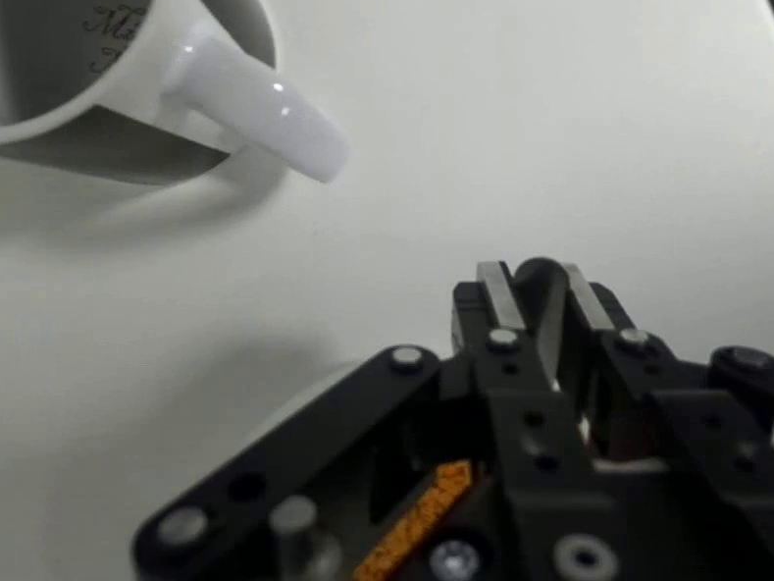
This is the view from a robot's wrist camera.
Looking at the picture, what's the actual width of the white handle in millimeters?
17 mm
If I'm looking through this camera, how far away is the mug in millimeters?
205 mm
